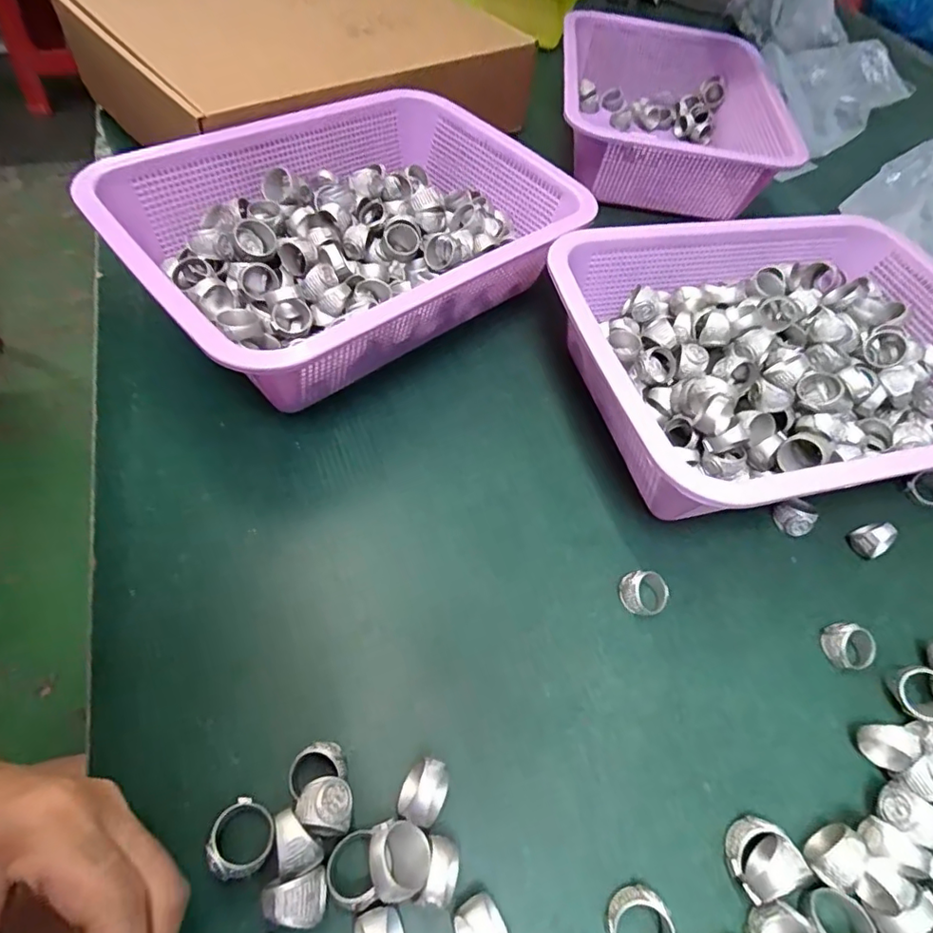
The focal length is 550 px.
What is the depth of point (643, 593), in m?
0.300
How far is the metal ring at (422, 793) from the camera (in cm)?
23.8
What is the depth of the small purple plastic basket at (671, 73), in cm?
58.4
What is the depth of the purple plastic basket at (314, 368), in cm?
40.3
